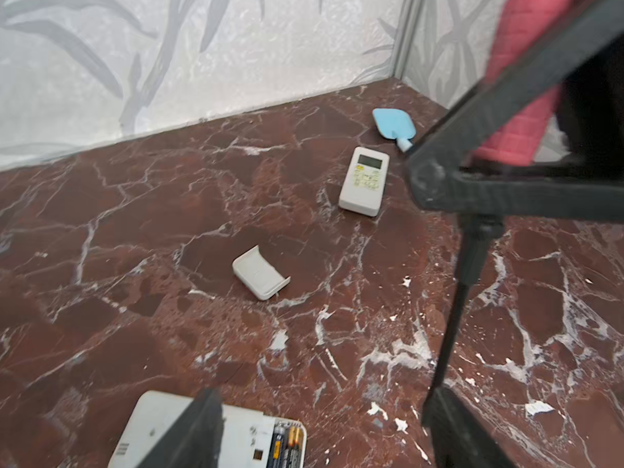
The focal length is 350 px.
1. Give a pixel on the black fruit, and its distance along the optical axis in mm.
Not in view
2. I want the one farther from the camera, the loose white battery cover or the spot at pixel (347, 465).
The loose white battery cover
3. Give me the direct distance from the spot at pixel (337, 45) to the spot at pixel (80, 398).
671 millimeters
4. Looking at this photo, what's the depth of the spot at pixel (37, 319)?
326 millimeters
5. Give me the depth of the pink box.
Not in view
